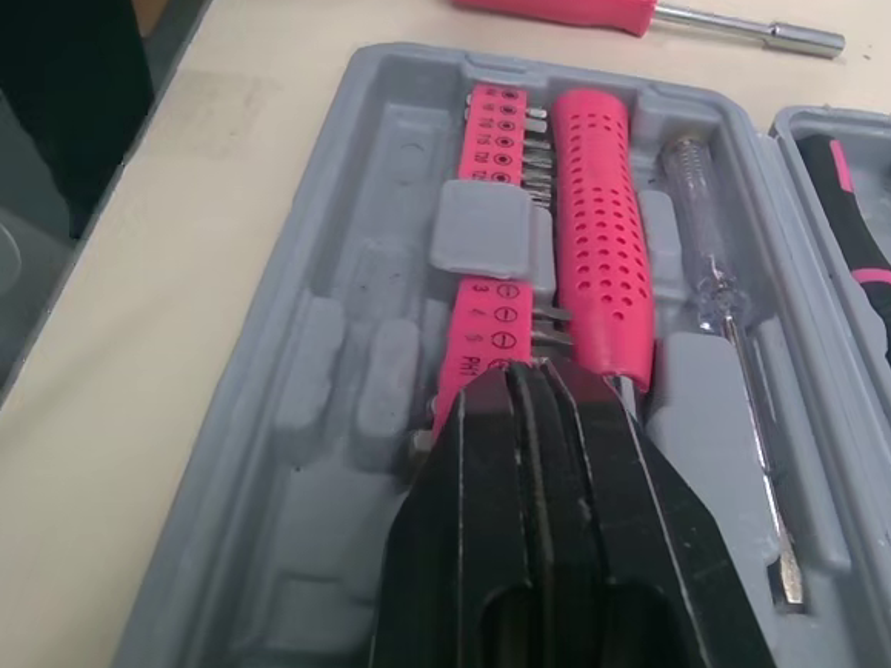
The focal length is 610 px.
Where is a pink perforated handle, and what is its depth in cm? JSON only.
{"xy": [593, 220], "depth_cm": 14.5}
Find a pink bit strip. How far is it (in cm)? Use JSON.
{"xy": [493, 322], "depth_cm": 12.5}
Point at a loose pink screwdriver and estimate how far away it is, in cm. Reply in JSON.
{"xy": [616, 6], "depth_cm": 24.1}
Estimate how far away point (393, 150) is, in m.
0.171
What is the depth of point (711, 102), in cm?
18.3
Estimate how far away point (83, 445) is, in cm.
11.7
